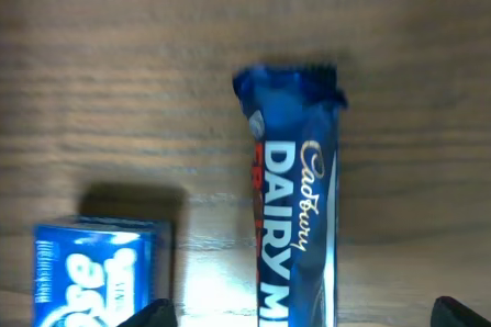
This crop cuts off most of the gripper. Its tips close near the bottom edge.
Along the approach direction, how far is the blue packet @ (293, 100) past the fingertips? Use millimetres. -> approximately 39 mm
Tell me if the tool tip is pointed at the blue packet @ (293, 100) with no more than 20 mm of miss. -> no
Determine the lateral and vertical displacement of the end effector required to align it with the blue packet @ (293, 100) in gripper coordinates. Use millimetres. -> 2 mm to the left, 52 mm up
